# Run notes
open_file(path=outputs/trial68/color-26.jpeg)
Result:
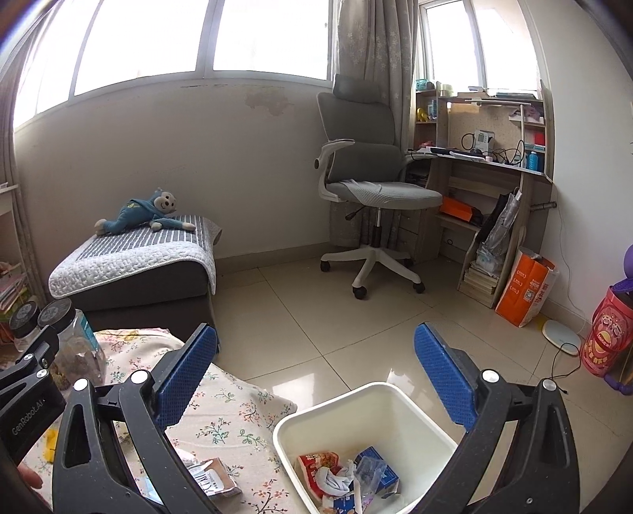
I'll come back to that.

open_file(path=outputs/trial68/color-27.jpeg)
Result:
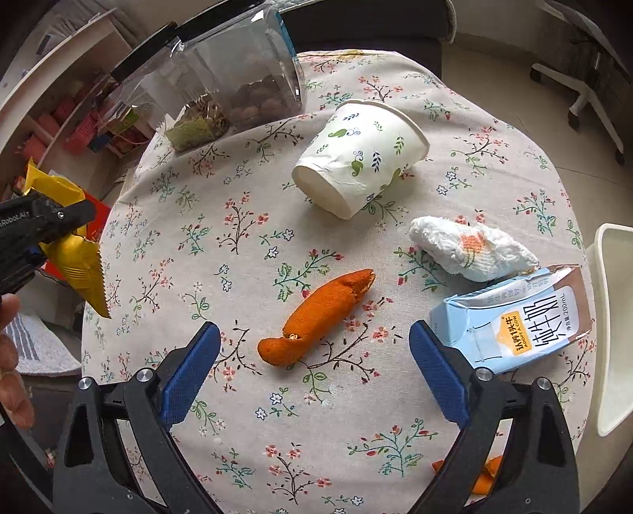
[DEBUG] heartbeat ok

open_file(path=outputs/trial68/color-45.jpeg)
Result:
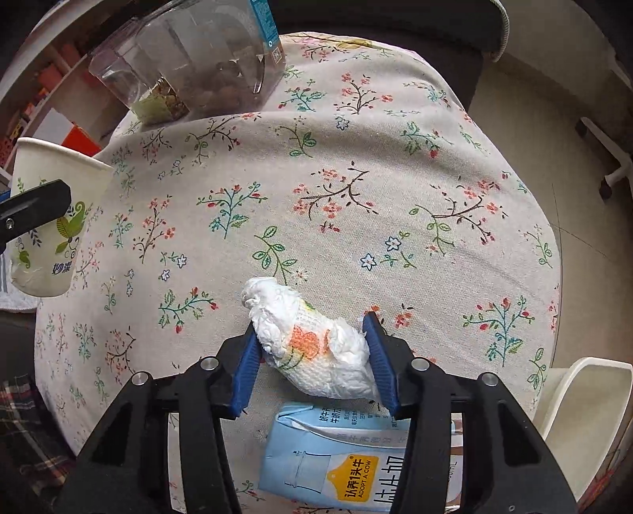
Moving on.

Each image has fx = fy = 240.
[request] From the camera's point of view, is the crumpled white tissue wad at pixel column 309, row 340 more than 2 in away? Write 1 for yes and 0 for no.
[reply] 1
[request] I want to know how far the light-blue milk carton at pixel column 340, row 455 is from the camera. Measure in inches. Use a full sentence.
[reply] From where the picture was taken, the light-blue milk carton at pixel column 340, row 455 is about 3.4 in away.
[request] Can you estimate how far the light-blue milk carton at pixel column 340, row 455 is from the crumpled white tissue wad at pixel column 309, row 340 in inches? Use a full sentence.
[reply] Measured in 3D, the distance from the crumpled white tissue wad at pixel column 309, row 340 to the light-blue milk carton at pixel column 340, row 455 is 2.4 in.
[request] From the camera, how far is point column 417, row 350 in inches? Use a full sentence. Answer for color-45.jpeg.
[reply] The distance between the lens and point column 417, row 350 is 4.7 in.
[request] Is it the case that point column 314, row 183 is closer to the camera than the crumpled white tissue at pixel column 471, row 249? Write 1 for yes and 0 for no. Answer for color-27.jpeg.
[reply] 0
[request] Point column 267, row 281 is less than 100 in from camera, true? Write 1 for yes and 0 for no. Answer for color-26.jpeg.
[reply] 1
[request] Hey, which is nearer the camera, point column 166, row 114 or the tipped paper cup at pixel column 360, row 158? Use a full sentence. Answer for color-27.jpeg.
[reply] Measured from the camera, the closer of point column 166, row 114 and the tipped paper cup at pixel column 360, row 158 is the tipped paper cup at pixel column 360, row 158.
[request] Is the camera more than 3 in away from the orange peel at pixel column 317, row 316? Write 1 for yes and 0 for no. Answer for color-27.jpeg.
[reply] 1
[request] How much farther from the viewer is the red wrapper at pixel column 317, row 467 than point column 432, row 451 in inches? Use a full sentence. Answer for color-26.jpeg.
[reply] The depth gap between point column 432, row 451 and the farther red wrapper at pixel column 317, row 467 is 3.2 in.
